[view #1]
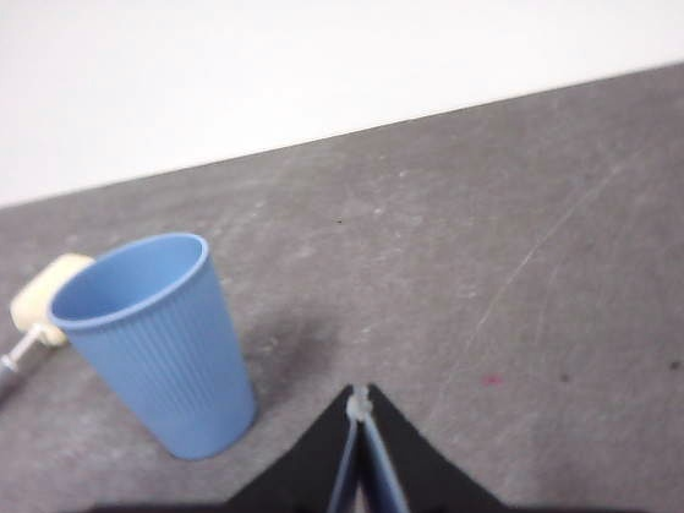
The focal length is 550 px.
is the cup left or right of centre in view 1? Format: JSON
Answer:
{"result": "left"}
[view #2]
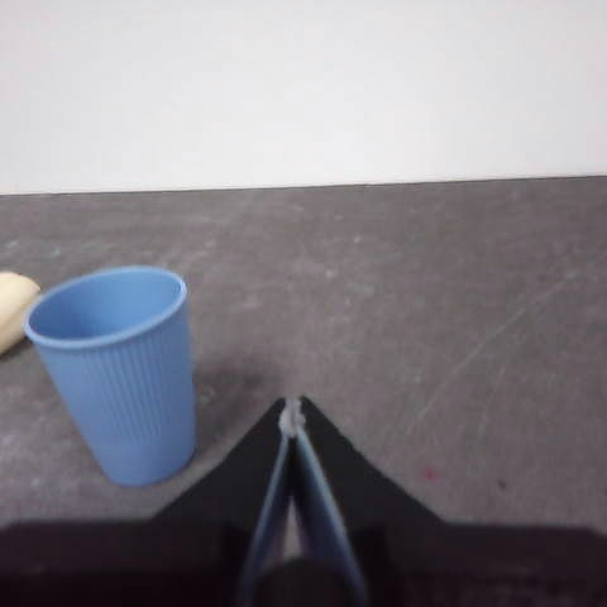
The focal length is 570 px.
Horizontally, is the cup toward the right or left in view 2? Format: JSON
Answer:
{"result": "left"}
